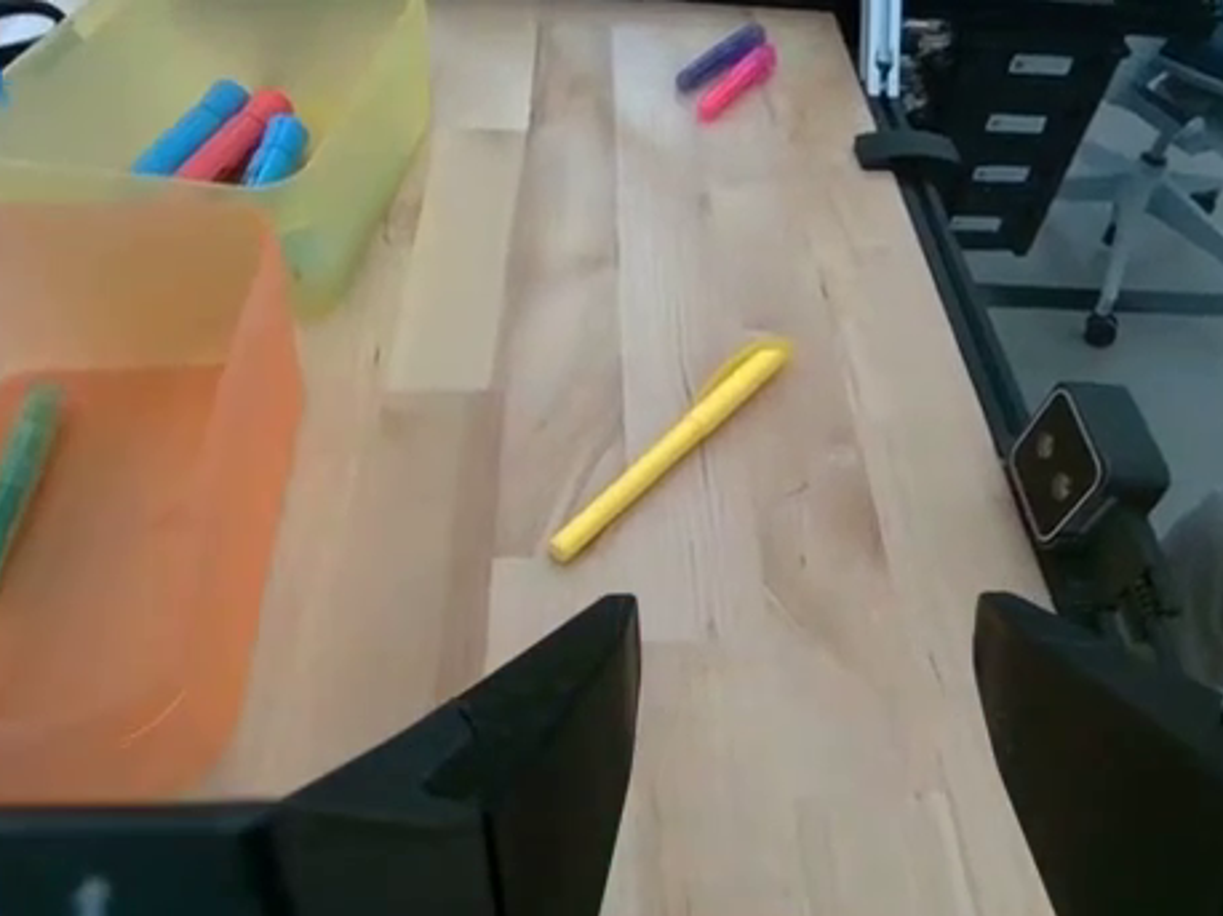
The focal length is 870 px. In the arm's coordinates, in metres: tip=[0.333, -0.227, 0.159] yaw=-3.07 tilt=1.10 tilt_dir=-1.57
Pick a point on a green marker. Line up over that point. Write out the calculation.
Green marker: at (6, 495)
Going straight down, the gripper lands: below the image
Offset right in the image ~ -0.230 m
Offset up in the image ~ 0.128 m
Image right, in the arm's axes = (cos(yaw), sin(yaw)) = (cos(-3.07), sin(-3.07)) = (-0.997, -0.072)
Image up, in the arm's axes = (-sin(yaw), cos(yaw)) = (0.072, -0.997)
Move = offset right * image right + offset up * image up = -0.230 * (-0.997, -0.072) + 0.128 * (0.072, -0.997) = (0.239, -0.111) m
Target = tip + move = (0.333, -0.227) + (0.239, -0.111) = (0.572, -0.338) m
Length of the move = sqrt(0.239**2 + (-0.111)**2) = 0.264 m
Lined up before moving (within 0.02 m)? 0.264 >= 0.02, so no
